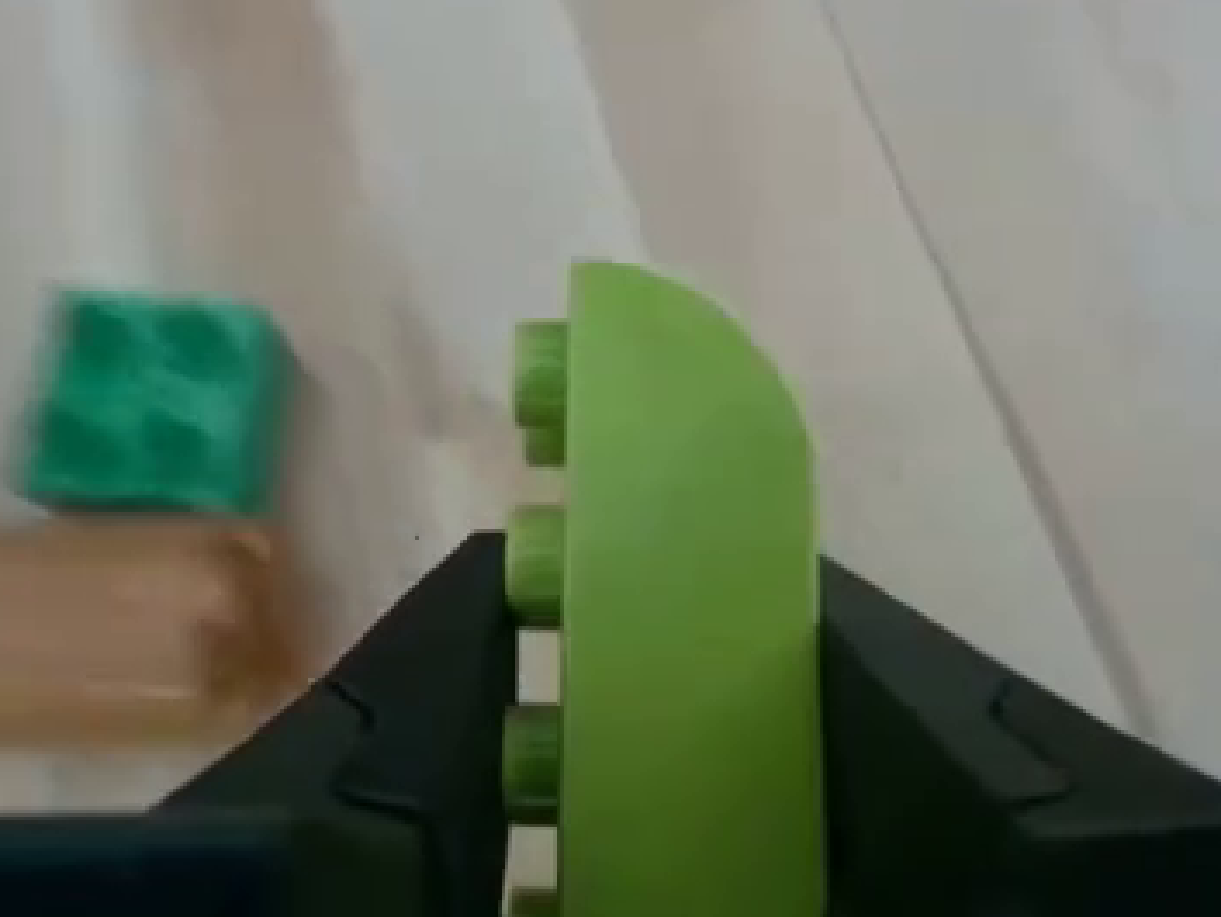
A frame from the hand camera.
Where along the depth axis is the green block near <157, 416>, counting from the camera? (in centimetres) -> 16.0
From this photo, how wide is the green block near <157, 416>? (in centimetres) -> 3.4
